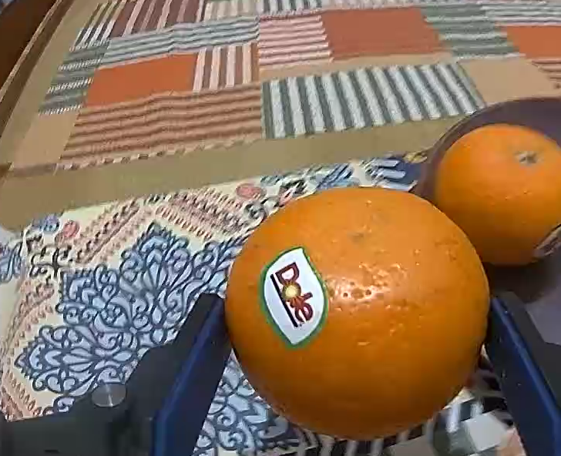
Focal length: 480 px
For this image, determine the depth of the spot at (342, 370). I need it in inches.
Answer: 3.6 inches.
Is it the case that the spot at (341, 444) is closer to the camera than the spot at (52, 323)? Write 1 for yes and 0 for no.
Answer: 1
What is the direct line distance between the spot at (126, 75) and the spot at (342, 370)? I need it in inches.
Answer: 28.3 inches.
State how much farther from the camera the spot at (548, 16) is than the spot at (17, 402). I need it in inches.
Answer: 21.5 inches.
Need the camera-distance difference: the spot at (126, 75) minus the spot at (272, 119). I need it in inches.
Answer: 4.5 inches.
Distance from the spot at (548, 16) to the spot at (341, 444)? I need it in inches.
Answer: 34.6 inches.
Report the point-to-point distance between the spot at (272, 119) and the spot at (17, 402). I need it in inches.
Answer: 18.8 inches.
